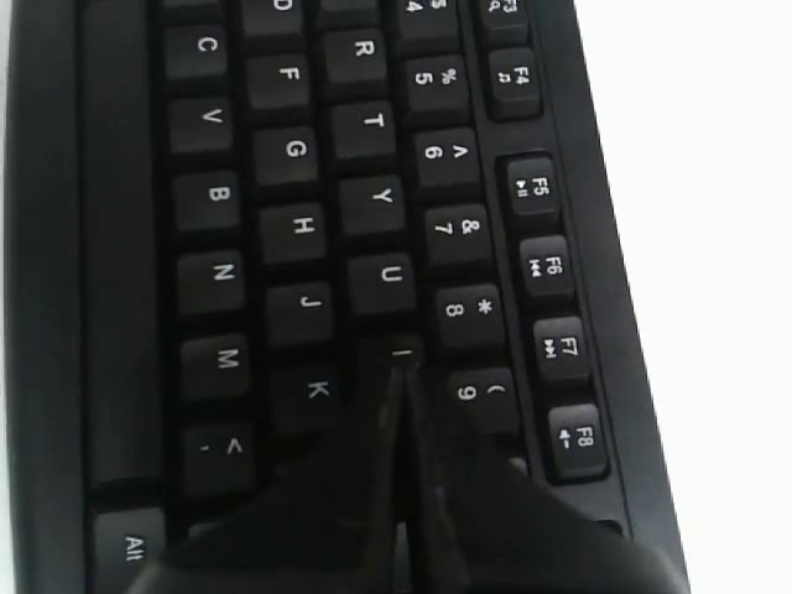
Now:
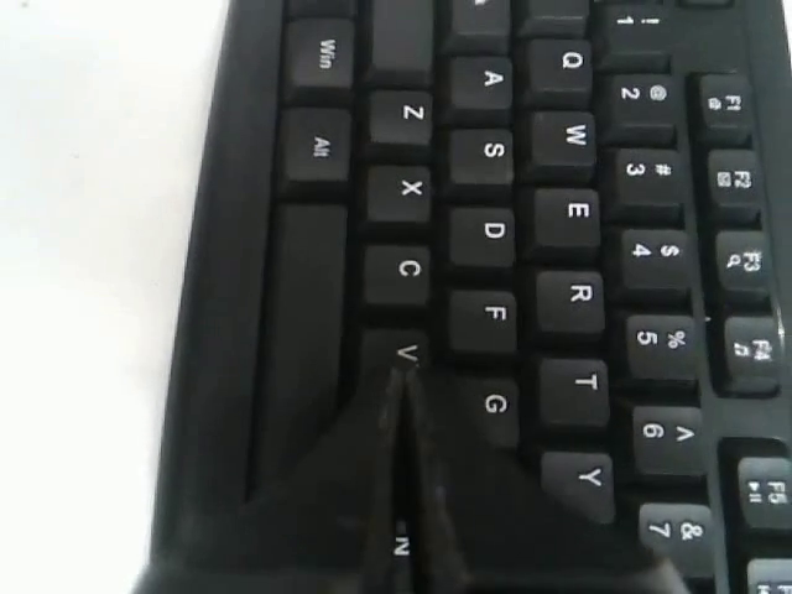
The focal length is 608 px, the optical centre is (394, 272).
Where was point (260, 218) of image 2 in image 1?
[66, 20]
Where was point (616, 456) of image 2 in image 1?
[404, 180]
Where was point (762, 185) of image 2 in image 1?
out of view
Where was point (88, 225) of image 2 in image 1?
out of view
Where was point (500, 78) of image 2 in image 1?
out of view
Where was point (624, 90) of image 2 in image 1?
out of view
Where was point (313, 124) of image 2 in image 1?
out of view
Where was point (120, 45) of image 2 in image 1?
out of view
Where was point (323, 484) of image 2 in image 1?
on the gripper
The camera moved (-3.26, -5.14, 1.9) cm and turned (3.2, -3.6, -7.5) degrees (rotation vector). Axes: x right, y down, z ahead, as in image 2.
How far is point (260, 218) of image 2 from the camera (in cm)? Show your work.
In image 1: (66, 20)
Lens distortion: small
Corrected for the turn = (66, 20) rotated by (-3.2, 3.6, 7.5) degrees = (152, 30)
Disparity in y = 30 − 218 = -188 px
Pixels from centre = 30 − 272 = -242 px
Depth = (focal length × move down − pixels from centre × move ahead) / disparity = (608 × (-5.14) − (-242) × 1.9) / (-188) = (-3125.12 − (-459.8)) / (-188) = -2665.32 / (-188) = 14.2 cm
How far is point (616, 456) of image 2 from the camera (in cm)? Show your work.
In image 1: (404, 180)
Lens distortion: small
Corrected for the turn = (404, 180) rotated by (-3.2, 3.6, 7.5) degrees = (452, 219)
Disparity in y = 219 − 456 = -237 px
Pixels from centre = 219 − 272 = -53 px
Depth = (focal length × move down − pixels from centre × move ahead) / disparity = (608 × (-5.14) − (-53) × 1.9) / (-237) = (-3125.12 − (-100.7)) / (-237) = -3024.42 / (-237) = 12.8 cm
